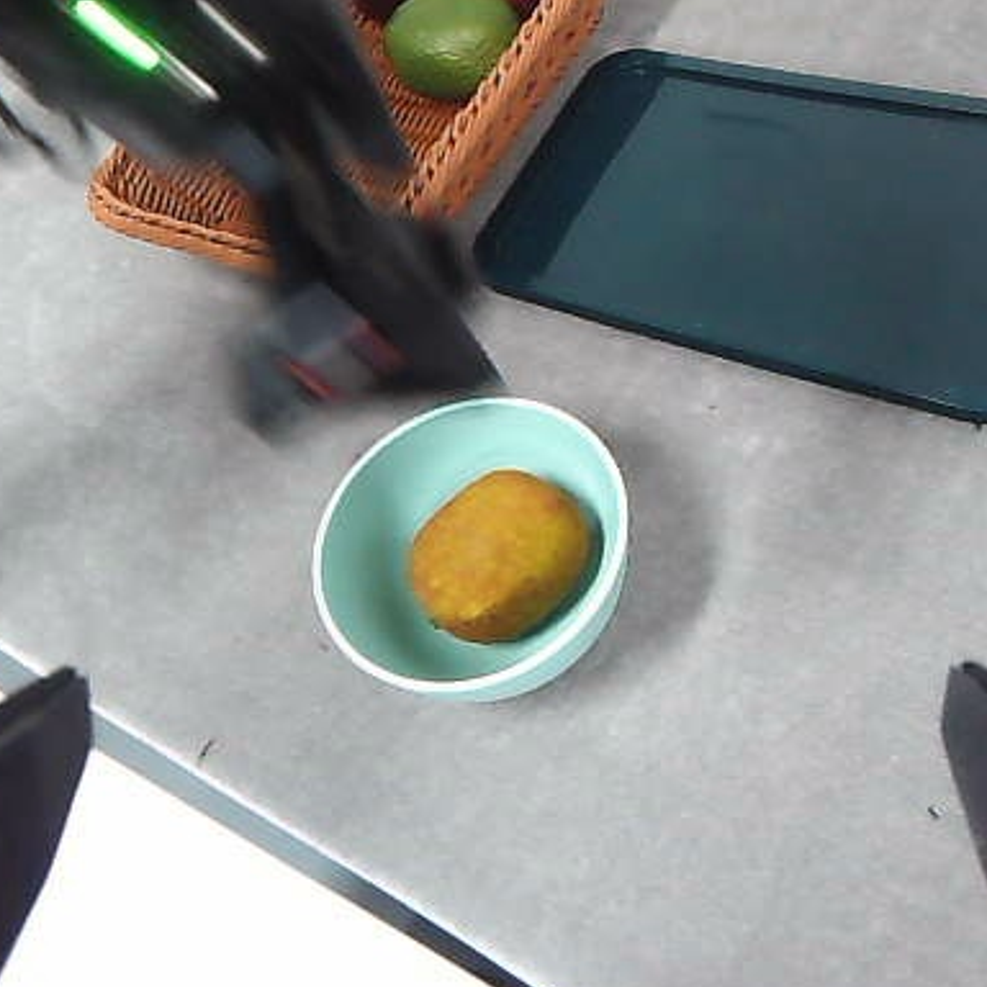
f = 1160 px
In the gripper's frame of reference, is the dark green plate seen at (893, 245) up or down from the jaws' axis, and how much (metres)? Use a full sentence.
For the arm to point straight at the dark green plate seen at (893, 245), its up/down shift in gripper coordinates is 0.037 m down.

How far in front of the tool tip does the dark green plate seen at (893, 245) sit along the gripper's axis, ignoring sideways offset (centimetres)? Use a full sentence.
The approach-axis offset between the TCP and the dark green plate seen at (893, 245) is 39.0 cm.

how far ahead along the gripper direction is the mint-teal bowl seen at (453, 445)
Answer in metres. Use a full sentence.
Looking down the gripper's axis, the fingertips are behind the mint-teal bowl seen at (453, 445) by 0.326 m.

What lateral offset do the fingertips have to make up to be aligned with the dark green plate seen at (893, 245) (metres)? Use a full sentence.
The side offset from the fingertips to the dark green plate seen at (893, 245) works out to 0.162 m right.

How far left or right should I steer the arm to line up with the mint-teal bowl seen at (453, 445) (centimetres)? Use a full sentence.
Compared with the fingertips, the mint-teal bowl seen at (453, 445) sits off to the side by 2.6 cm left.

